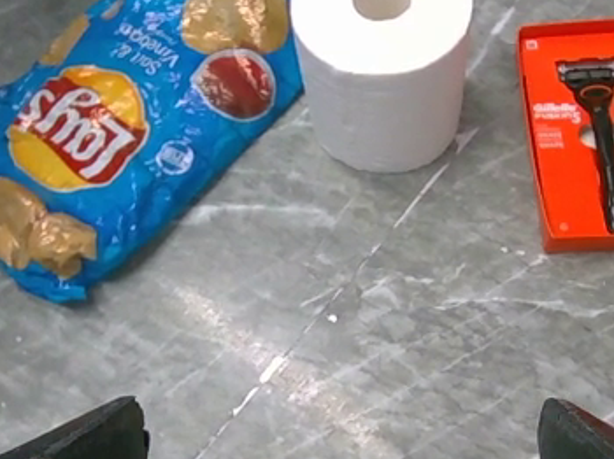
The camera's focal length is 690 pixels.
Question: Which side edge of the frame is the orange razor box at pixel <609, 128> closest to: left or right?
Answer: right

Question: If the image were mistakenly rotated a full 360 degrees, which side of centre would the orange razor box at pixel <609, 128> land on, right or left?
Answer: right

